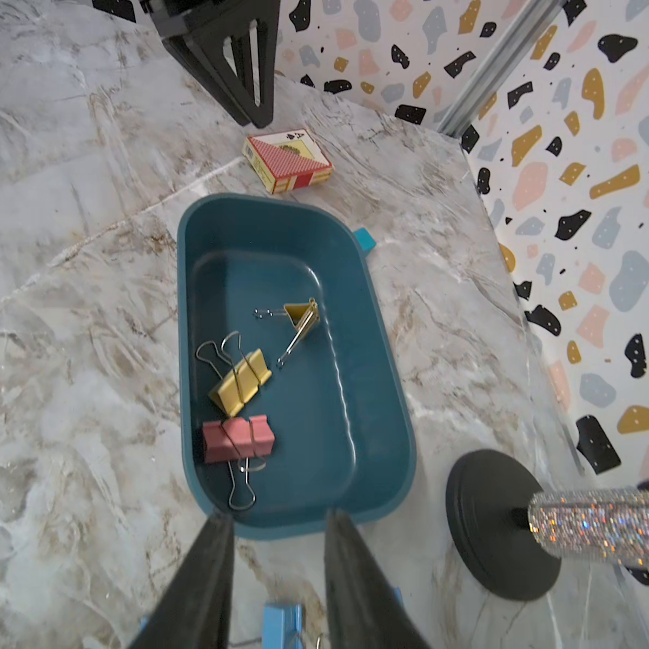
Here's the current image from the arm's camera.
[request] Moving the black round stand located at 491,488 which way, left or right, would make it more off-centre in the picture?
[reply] right
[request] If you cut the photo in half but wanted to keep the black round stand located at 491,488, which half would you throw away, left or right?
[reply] left
